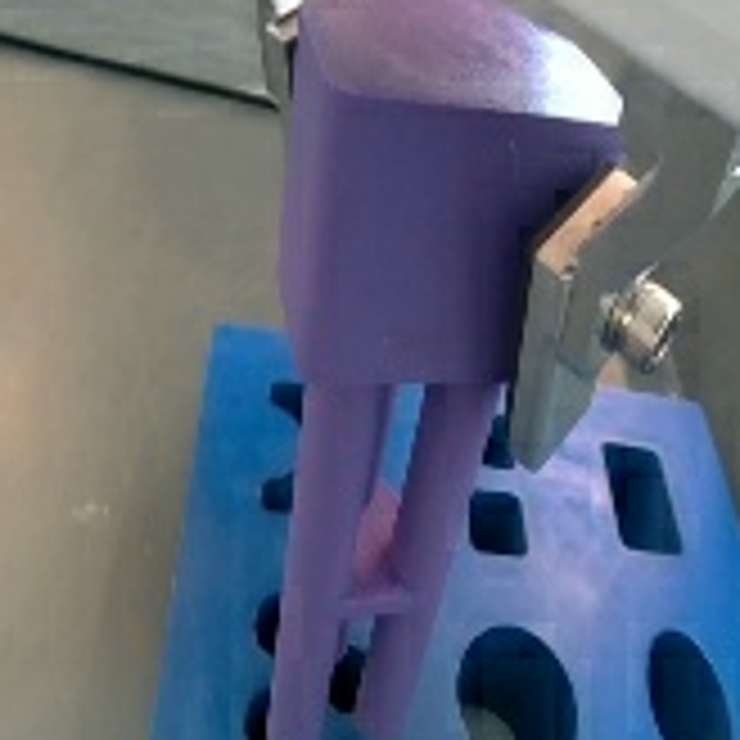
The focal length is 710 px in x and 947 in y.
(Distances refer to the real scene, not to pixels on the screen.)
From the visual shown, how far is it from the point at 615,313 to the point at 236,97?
0.421 m

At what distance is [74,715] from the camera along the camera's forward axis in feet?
0.841

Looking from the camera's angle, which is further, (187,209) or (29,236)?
(187,209)

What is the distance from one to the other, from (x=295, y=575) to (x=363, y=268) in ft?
0.218

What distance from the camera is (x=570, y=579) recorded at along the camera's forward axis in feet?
0.871

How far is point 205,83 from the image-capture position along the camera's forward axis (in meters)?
0.486

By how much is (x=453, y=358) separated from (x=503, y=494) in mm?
155

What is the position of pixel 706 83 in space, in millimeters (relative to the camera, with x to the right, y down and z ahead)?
(34, -22, 72)

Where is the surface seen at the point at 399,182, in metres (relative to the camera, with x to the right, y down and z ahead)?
(0.005, -0.024, 0.122)

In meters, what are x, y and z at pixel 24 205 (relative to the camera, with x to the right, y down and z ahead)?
(-0.190, -0.068, 0.400)

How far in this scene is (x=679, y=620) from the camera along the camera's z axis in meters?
0.264

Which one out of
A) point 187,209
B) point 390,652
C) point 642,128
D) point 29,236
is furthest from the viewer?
point 642,128

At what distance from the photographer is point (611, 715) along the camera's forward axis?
23.7 centimetres

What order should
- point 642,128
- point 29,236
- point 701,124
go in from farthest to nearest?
point 642,128 > point 29,236 > point 701,124

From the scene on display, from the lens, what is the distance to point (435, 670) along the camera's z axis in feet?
0.773

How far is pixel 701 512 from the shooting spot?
0.296m

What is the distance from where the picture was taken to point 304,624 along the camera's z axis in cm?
17.2

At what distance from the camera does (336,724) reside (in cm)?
22.0

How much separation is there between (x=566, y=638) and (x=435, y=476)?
11.8 centimetres

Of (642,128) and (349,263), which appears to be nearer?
(349,263)

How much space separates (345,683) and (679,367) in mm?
283

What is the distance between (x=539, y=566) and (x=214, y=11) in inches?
14.28

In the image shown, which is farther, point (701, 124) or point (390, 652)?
point (390, 652)
